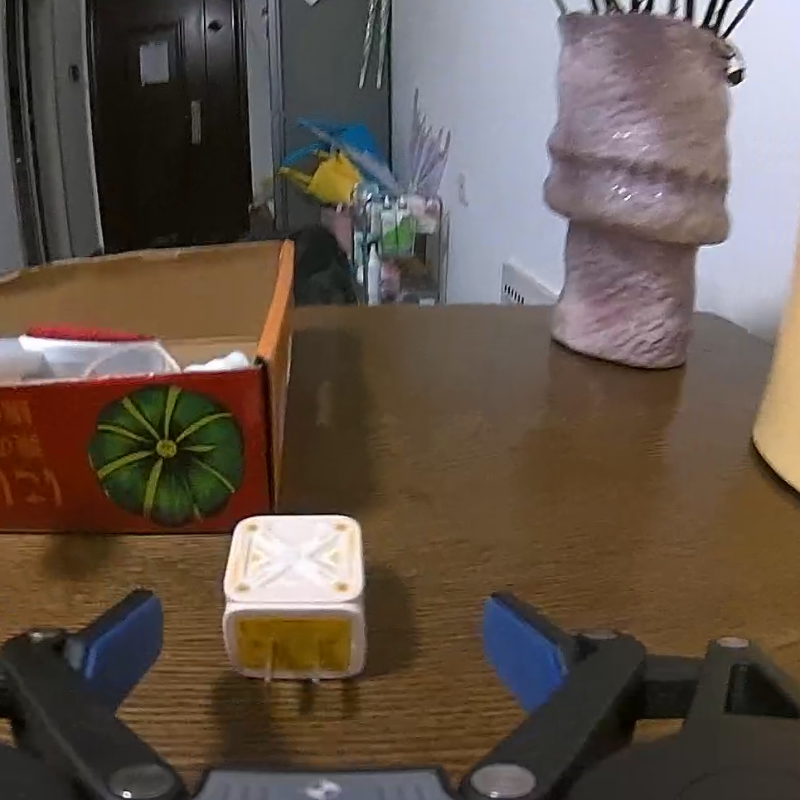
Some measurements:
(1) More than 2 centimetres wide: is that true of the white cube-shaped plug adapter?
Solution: yes
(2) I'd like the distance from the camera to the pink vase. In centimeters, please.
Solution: ~31.7 centimetres
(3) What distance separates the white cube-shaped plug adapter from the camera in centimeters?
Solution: ~13.9 centimetres
